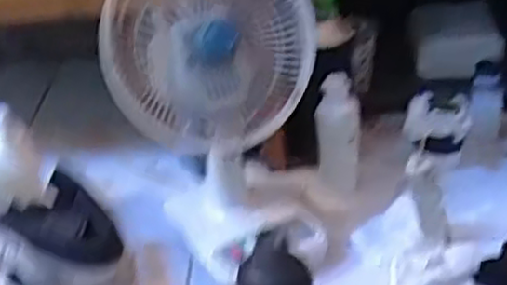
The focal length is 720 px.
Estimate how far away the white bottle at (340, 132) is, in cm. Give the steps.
Edges: (340, 71), (340, 193)
Actual size ~ 14.8 cm
Size in the image = 193 - 71 = 122 px
Distance from the camera = focal length * actual size / size in the image = 720 * 14.8 / 122 = 87.3 cm
